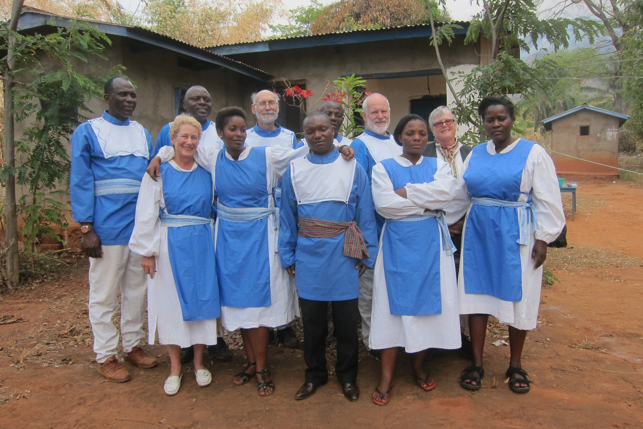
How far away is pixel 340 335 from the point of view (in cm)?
296

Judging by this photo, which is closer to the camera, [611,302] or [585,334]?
[585,334]

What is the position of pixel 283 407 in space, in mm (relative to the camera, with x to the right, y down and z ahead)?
(-238, 1204, 2861)

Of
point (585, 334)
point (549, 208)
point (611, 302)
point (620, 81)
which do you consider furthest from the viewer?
point (620, 81)

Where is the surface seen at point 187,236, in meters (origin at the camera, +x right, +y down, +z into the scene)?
(-0.88, 0.15, 3.01)

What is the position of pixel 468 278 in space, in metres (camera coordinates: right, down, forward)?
(0.98, 0.42, 3.04)

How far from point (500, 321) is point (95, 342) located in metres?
2.81

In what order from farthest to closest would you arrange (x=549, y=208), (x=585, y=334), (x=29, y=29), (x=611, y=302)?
(x=29, y=29) > (x=611, y=302) > (x=585, y=334) > (x=549, y=208)

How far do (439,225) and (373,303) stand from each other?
661mm

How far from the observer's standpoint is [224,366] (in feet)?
11.4

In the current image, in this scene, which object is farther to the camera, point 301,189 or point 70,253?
point 70,253

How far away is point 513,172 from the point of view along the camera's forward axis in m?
2.88

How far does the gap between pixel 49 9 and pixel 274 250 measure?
20857 millimetres

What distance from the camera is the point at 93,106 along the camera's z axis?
646cm

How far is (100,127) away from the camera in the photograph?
129 inches

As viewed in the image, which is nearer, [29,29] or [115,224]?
[115,224]

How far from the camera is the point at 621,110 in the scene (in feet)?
87.9

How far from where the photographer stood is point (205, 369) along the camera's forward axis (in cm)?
318

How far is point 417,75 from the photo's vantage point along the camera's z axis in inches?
337

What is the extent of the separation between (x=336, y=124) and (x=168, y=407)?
7.70 feet

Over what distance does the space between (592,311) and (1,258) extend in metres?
6.59

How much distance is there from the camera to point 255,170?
3041mm

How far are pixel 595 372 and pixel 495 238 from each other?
1.35m
